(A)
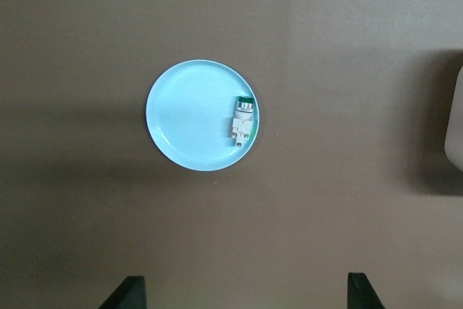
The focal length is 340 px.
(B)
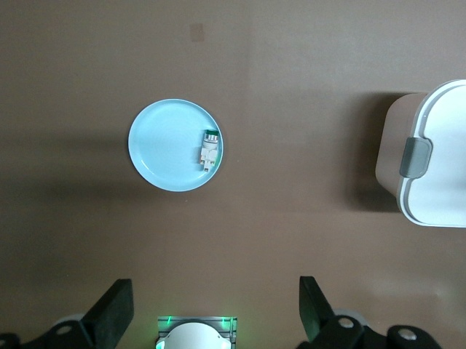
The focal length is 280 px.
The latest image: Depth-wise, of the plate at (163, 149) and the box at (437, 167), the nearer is the box.
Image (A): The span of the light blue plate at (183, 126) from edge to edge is 185 millimetres.
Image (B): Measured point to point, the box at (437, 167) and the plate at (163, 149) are 481 millimetres apart.
